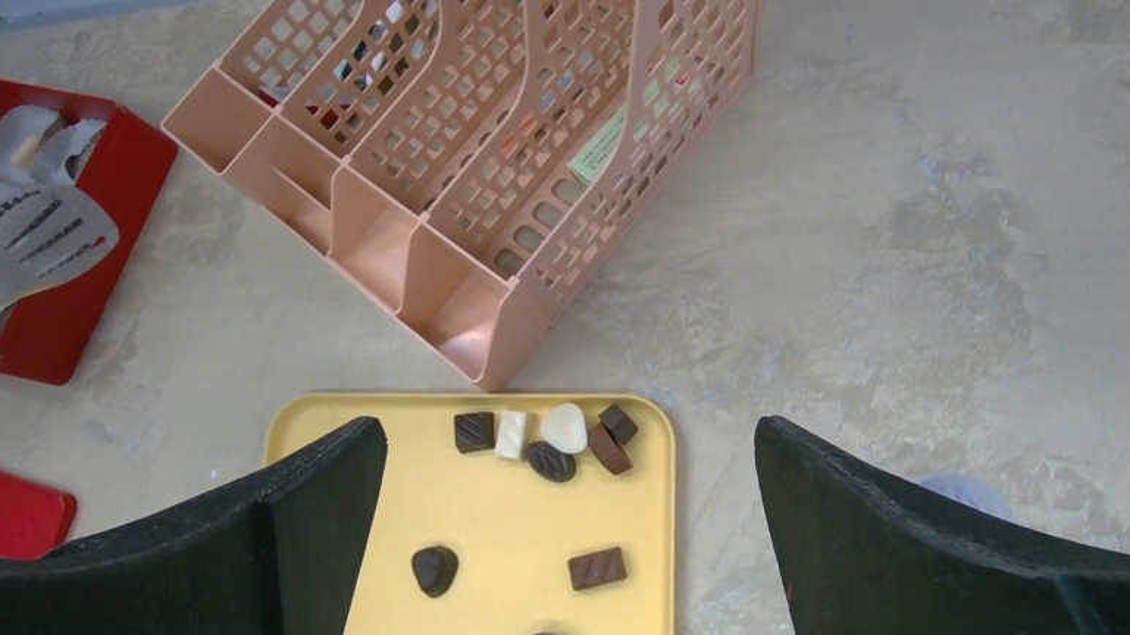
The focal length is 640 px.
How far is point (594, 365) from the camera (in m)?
0.456
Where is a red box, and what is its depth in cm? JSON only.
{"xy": [55, 316], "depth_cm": 52.7}
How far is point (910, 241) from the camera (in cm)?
43.2
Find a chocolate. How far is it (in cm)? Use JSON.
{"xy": [600, 569], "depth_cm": 40.5}
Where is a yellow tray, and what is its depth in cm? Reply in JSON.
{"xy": [473, 503], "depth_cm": 44.6}
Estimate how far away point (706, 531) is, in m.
0.412
